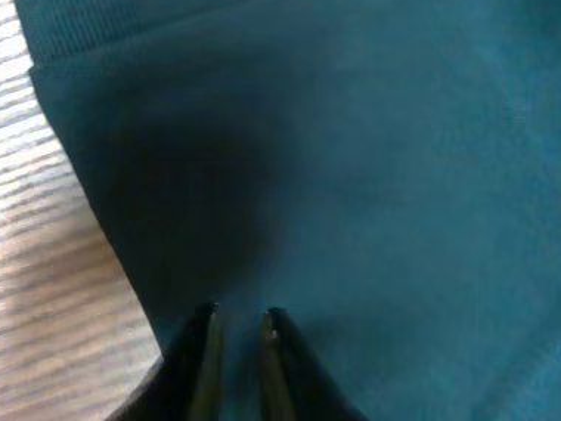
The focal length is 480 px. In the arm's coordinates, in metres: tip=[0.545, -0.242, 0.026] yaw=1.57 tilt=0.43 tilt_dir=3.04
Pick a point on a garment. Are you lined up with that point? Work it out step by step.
Garment: at (375, 90)
Where the gripper would land: (236, 293)
Gap right in the picture ≈ 0.032 m
Gap up in the picture ≈ 0.049 m
Picture right, in the arm's axes = (cos(yaw), sin(yaw)) = (cos(1.57), sin(1.57)) = (0.001, 1.000)
Picture up, in the arm's axes = (-sin(yaw), cos(yaw)) = (-1.000, 0.001)
Move = gap right · picture right + gap up · picture up = 0.032 · (0.001, 1.000) + 0.049 · (-1.000, 0.001) = (-0.049, 0.032) m
Goal = tip + move = (0.545, -0.242) + (-0.049, 0.032) = (0.496, -0.210) m
Length of the move = √((-0.049)² + 0.032²) = 0.059 m
Lined up (within 0.02 m)? 0.059 ≥ 0.02, so no
